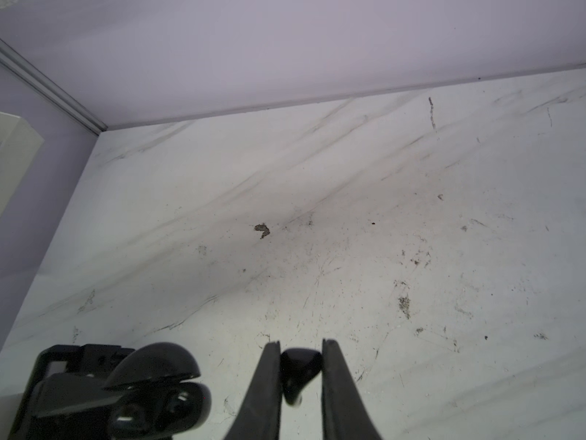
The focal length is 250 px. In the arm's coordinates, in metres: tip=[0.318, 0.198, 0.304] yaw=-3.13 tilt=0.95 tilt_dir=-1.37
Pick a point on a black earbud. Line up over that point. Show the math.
Black earbud: pixel (296, 375)
Spot straight below the gripper: (296, 354)
Gap right in the picture ≈ 0.002 m
Gap up in the picture ≈ -0.006 m
Picture right, in the arm's axes = (cos(yaw), sin(yaw)) = (cos(-3.13), sin(-3.13)) = (-1.000, -0.012)
Picture up, in the arm's axes = (-sin(yaw), cos(yaw)) = (0.012, -1.000)
Move = gap right · picture right + gap up · picture up = 0.002 · (-1.000, -0.012) + (-0.006) · (0.012, -1.000) = (-0.002, 0.006) m
New position = tip + move = (0.318, 0.198) + (-0.002, 0.006) = (0.316, 0.204) m
Length of the move = √((-0.002)² + 0.006²) = 0.006 m
Lined up before moving (within 0.02 m)? 0.006 < 0.02, so yes
